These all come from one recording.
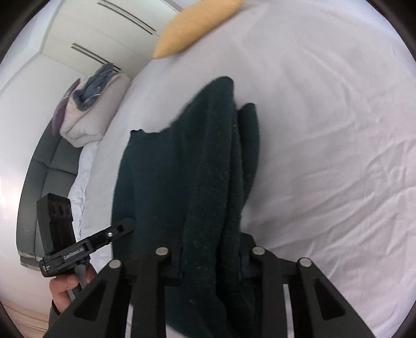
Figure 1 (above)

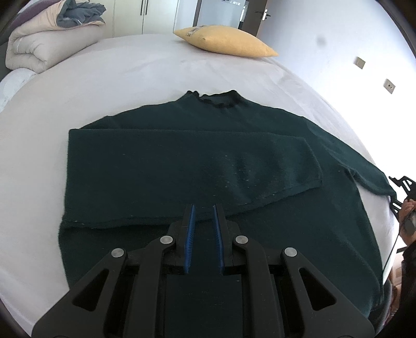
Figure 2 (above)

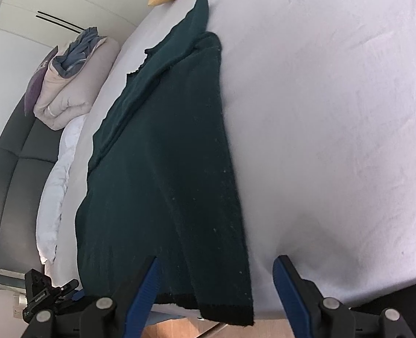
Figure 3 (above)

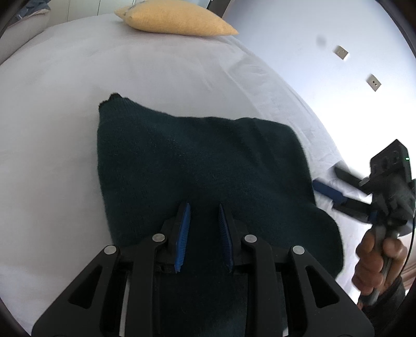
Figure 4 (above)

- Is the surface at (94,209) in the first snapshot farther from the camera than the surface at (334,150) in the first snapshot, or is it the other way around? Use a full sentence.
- Of the surface at (94,209) in the first snapshot and the surface at (334,150) in the first snapshot, the one farther from the camera is the surface at (94,209) in the first snapshot.
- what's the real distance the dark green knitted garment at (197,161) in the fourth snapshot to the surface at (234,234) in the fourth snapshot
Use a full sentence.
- The actual distance between the dark green knitted garment at (197,161) in the fourth snapshot and the surface at (234,234) in the fourth snapshot is close to 0.074m.
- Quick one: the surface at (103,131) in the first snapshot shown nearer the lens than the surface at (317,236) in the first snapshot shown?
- nope
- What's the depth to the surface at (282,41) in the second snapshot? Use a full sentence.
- From the lens, the surface at (282,41) in the second snapshot is about 1.462m away.
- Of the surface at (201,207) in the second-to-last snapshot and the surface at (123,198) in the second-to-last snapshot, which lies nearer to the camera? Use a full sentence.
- Weighing the surface at (201,207) in the second-to-last snapshot against the surface at (123,198) in the second-to-last snapshot for camera distance, the nearer is the surface at (201,207) in the second-to-last snapshot.
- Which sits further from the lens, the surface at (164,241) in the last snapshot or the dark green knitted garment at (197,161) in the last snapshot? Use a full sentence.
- Depth comparison of the dark green knitted garment at (197,161) in the last snapshot and the surface at (164,241) in the last snapshot: the farther is the dark green knitted garment at (197,161) in the last snapshot.
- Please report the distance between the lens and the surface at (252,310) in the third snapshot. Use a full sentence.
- The surface at (252,310) in the third snapshot appears at a camera distance of 0.106m.
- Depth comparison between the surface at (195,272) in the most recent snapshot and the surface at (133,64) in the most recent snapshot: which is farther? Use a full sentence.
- When the surface at (195,272) in the most recent snapshot and the surface at (133,64) in the most recent snapshot are compared by camera distance, the farther is the surface at (133,64) in the most recent snapshot.
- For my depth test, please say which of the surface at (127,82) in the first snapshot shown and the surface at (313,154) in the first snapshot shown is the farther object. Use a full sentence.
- Depth comparison of the surface at (127,82) in the first snapshot shown and the surface at (313,154) in the first snapshot shown: the farther is the surface at (127,82) in the first snapshot shown.
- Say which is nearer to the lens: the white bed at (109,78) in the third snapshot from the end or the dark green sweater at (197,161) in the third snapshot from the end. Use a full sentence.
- Out of the white bed at (109,78) in the third snapshot from the end and the dark green sweater at (197,161) in the third snapshot from the end, closest to the camera is the dark green sweater.
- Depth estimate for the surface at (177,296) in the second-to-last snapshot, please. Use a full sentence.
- Relative to the camera, the surface at (177,296) in the second-to-last snapshot sits at a depth of 0.162m.
